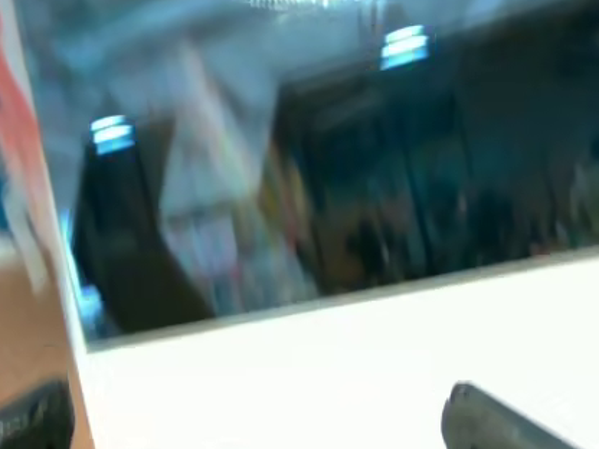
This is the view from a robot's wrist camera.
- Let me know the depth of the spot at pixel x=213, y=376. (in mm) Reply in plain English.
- Along the camera's viewing axis, the spot at pixel x=213, y=376 is 856 mm out.
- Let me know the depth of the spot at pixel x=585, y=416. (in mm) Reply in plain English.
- Along the camera's viewing axis, the spot at pixel x=585, y=416 is 781 mm out.
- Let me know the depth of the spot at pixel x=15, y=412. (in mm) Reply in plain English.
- Along the camera's viewing axis, the spot at pixel x=15, y=412 is 72 mm out.
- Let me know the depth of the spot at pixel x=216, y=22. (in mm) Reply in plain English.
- Along the camera's viewing axis, the spot at pixel x=216, y=22 is 908 mm out.
